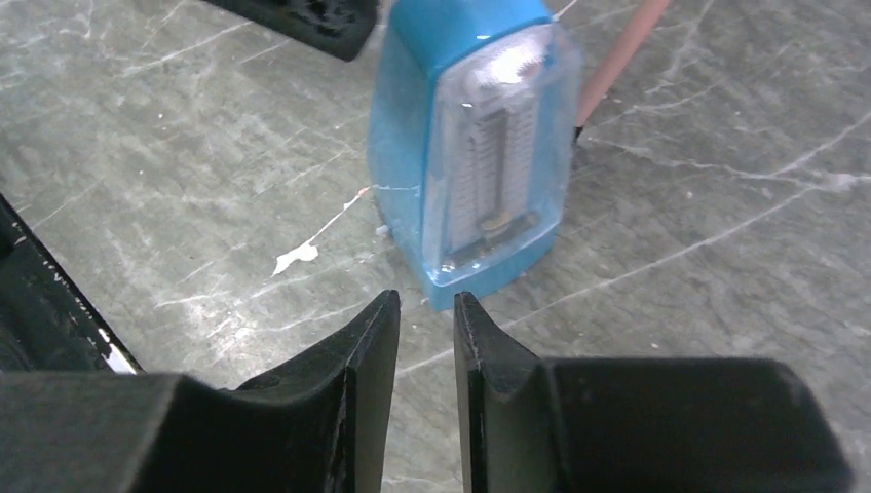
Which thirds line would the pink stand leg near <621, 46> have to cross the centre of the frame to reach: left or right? left
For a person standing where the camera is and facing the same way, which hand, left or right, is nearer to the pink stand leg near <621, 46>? right
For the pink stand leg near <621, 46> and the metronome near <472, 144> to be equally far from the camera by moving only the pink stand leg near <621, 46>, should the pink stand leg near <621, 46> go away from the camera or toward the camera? toward the camera
